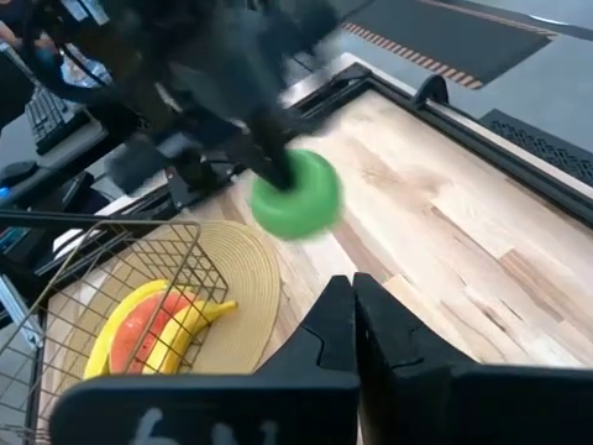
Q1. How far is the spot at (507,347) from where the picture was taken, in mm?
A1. 381 mm

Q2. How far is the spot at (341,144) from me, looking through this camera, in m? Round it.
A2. 0.70 m

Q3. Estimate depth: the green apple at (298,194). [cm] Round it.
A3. 32 cm

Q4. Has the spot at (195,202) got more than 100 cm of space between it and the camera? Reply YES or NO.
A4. NO

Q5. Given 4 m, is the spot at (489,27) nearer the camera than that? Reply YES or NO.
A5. YES

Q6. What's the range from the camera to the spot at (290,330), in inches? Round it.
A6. 20 in

